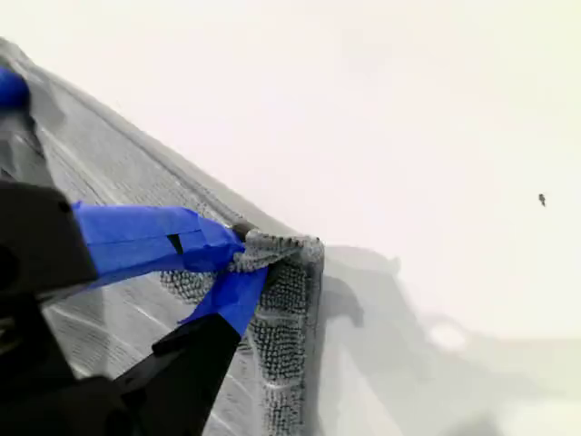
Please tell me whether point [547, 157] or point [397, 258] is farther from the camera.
The more distant is point [397, 258].
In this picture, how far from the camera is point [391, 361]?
Approximately 14.6cm.
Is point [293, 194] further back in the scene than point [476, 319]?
Yes.
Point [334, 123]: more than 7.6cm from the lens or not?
Yes.
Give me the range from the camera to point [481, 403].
Close to 13.1cm.
